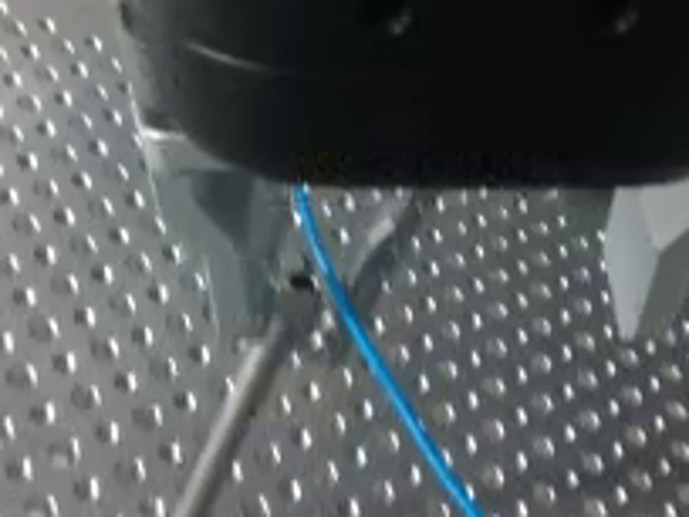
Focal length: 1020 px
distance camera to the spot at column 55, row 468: 307 millimeters
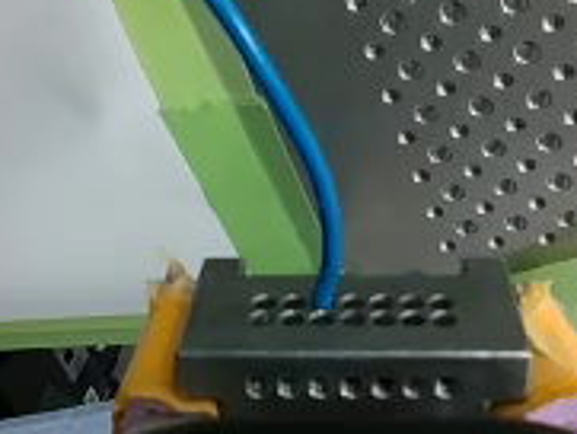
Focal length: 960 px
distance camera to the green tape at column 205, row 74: 351 millimeters
